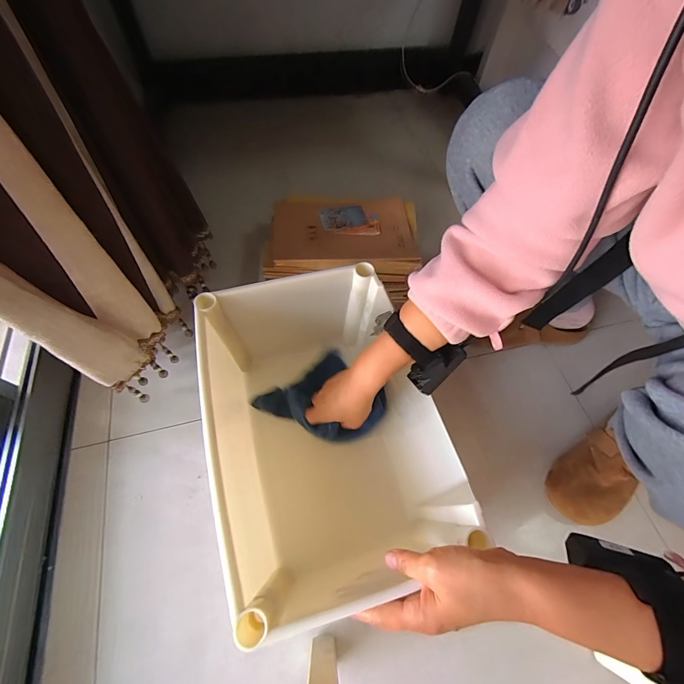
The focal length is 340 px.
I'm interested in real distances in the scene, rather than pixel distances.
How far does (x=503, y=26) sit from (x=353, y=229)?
823mm

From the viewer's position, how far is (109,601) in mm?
447

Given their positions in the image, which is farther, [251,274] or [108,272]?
[251,274]

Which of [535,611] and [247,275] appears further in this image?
[247,275]

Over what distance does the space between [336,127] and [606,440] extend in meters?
1.08

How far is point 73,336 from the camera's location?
1.181ft

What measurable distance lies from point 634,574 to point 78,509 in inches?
25.68

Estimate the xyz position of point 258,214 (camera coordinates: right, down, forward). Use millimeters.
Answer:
(-279, -425, 1119)

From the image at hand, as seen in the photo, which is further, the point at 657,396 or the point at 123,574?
the point at 123,574

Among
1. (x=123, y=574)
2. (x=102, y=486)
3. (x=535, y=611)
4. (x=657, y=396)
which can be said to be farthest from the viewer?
(x=102, y=486)

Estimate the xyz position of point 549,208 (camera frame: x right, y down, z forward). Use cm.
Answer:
(15.0, -9.6, 24.2)

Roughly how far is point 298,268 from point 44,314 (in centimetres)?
35.6

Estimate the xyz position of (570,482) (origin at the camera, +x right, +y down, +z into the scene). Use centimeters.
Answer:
(34.4, 21.1, 50.6)

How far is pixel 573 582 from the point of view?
24.4 cm

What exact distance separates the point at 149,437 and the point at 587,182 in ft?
2.04

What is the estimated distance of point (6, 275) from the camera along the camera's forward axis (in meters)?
0.29

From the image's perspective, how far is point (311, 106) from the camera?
1.03 meters

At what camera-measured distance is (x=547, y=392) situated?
0.59 m

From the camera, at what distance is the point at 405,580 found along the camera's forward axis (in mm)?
285

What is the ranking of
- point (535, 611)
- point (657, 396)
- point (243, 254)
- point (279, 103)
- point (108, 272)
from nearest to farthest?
1. point (535, 611)
2. point (657, 396)
3. point (108, 272)
4. point (243, 254)
5. point (279, 103)

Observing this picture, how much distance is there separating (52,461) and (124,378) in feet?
0.67

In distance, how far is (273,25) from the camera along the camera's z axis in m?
0.95

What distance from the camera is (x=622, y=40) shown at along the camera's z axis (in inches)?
7.06
